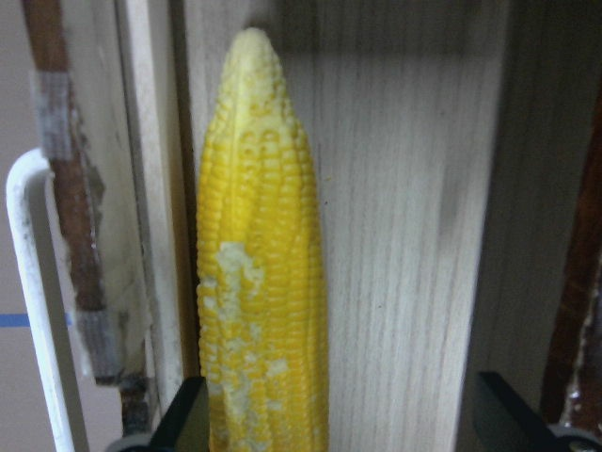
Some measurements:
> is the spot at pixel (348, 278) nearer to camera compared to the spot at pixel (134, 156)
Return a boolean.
False
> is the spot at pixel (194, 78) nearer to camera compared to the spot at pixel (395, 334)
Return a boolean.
True
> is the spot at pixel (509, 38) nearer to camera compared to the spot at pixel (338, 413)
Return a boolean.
True
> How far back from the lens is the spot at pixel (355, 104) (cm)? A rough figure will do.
18
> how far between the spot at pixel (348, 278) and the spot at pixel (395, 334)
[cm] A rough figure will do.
4
